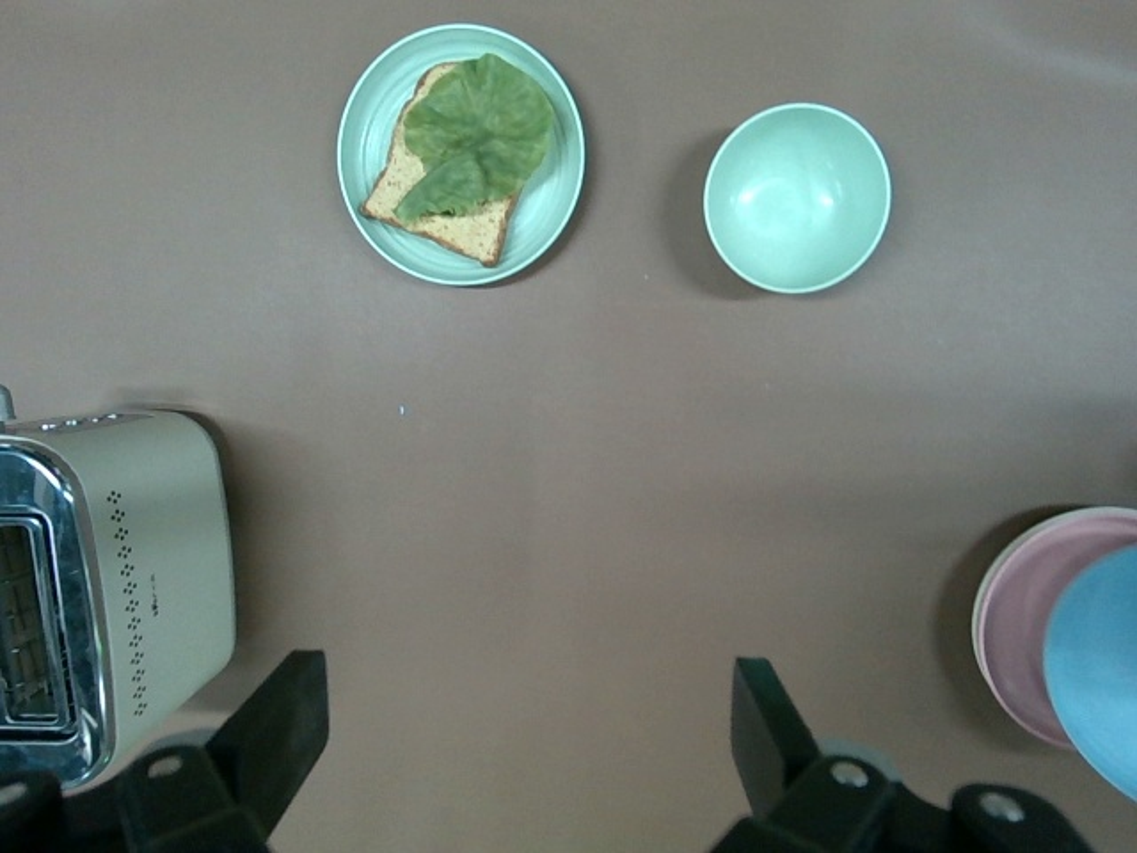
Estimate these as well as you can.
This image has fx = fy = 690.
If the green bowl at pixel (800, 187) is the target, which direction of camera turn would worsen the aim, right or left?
left
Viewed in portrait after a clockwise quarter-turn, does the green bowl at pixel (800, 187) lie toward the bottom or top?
bottom
